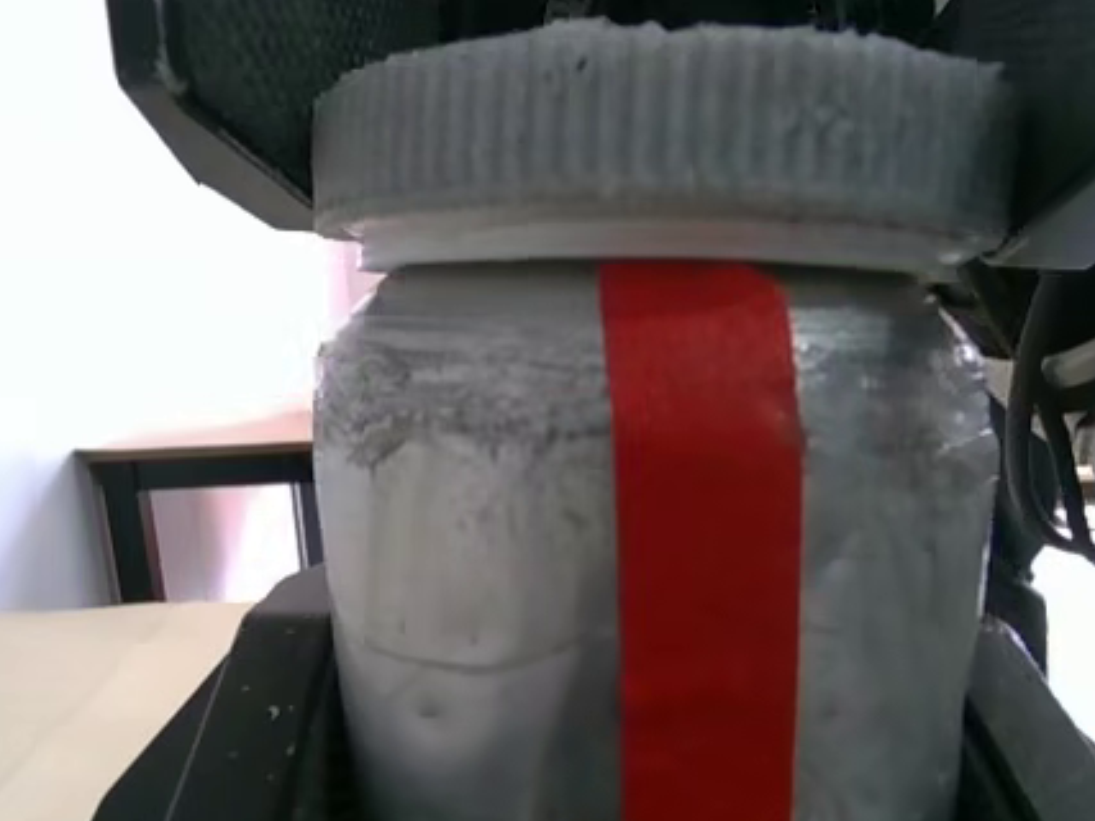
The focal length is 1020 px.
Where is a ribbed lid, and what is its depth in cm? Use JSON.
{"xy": [655, 134], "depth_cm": 5.6}
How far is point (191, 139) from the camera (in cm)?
6.7
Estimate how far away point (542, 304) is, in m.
0.060
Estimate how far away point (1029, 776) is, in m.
0.062
